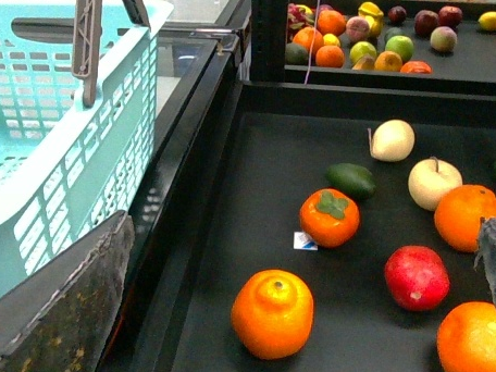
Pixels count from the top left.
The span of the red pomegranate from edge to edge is 7.3 centimetres.
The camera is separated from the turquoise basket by 54.5 centimetres.
